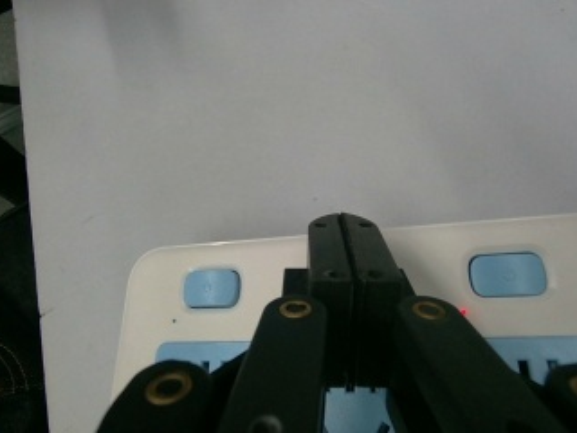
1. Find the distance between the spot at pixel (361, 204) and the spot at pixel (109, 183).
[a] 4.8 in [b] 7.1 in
[a]
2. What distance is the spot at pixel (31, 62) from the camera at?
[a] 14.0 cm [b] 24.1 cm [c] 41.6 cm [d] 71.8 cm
[b]
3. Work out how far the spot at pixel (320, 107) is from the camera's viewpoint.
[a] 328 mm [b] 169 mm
[b]
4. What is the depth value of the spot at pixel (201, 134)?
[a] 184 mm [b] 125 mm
[a]
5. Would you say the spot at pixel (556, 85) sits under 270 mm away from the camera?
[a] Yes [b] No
[a]
